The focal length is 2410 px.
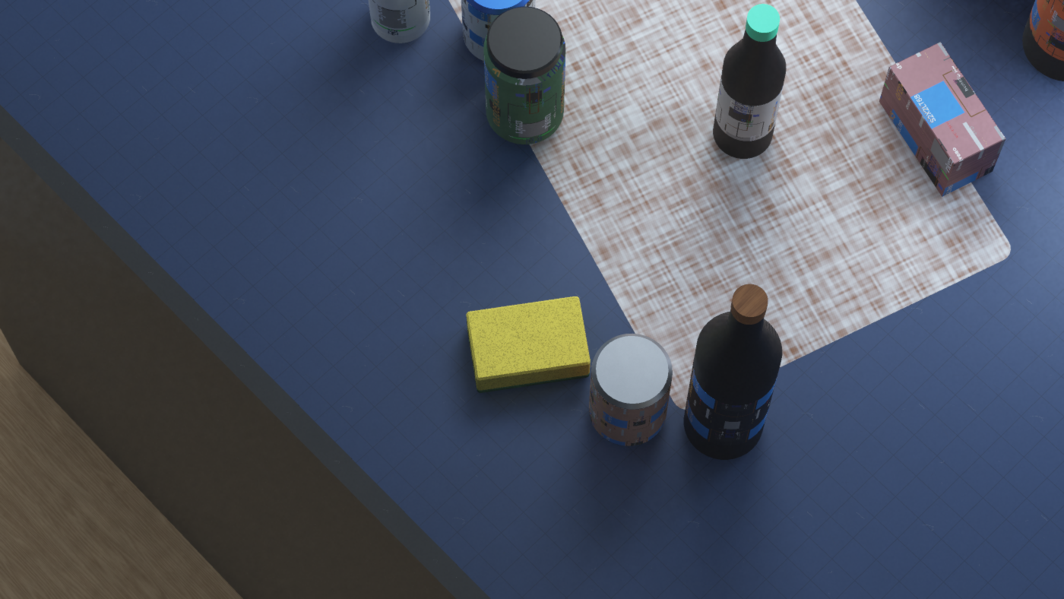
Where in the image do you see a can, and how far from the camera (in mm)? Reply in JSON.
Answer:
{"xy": [629, 389], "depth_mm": 2189}

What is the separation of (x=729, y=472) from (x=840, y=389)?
137 millimetres

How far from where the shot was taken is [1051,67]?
241.7 centimetres

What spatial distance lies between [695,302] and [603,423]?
0.563 feet

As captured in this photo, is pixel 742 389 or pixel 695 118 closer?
pixel 742 389

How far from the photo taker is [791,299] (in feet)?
7.682

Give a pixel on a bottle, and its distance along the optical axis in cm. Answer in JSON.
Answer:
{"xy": [751, 87], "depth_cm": 226.6}

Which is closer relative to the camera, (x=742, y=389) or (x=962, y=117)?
(x=742, y=389)

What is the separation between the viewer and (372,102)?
2.424m

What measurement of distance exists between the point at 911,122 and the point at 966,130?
2.42 inches

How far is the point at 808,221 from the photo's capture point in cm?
237.3

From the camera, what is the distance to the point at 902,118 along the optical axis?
238.6 centimetres

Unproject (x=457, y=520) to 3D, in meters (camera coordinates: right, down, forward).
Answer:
(-0.070, 0.206, 2.256)

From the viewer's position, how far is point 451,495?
7.431 ft

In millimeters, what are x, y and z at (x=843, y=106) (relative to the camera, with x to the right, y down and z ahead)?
(313, -193, 2422)

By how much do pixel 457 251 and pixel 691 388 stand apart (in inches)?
11.95

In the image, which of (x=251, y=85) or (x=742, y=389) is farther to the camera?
(x=251, y=85)

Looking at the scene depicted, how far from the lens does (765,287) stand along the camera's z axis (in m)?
2.346

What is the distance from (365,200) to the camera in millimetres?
2382
